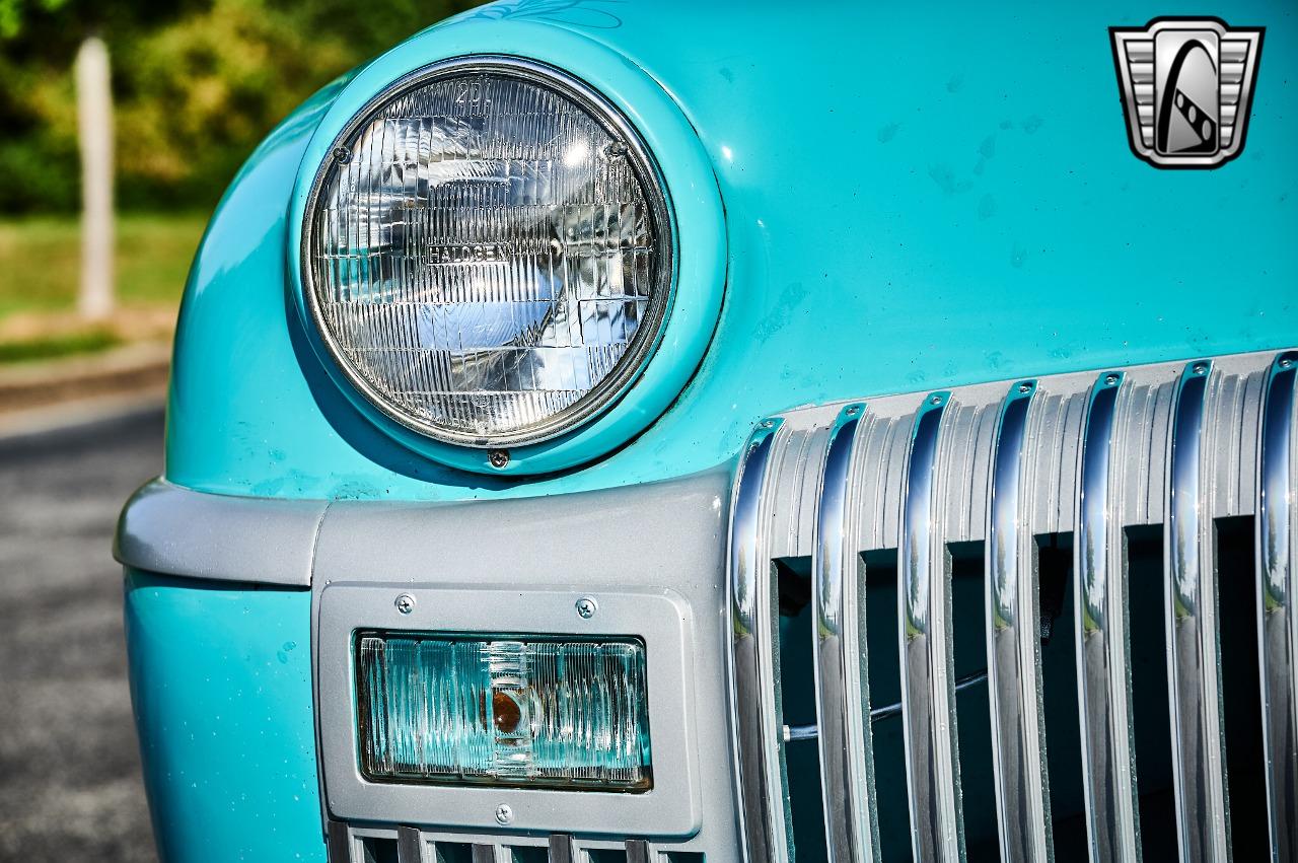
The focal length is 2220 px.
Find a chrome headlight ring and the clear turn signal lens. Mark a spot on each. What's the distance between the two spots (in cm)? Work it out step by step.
Chrome headlight ring: at (481, 266), depth: about 109.4 cm
Clear turn signal lens: at (504, 711), depth: about 107.9 cm
Difference across the image: about 21.8 cm
Depth difference = 109.4 - 107.9 = 1.5 cm
Distance = sqrt(difference across the image^2 + depth difference^2) = sqrt(21.8^2 + 1.5^2) = 21.9 cm
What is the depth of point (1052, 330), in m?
1.101
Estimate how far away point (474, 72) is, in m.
1.098
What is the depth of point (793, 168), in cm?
110.4
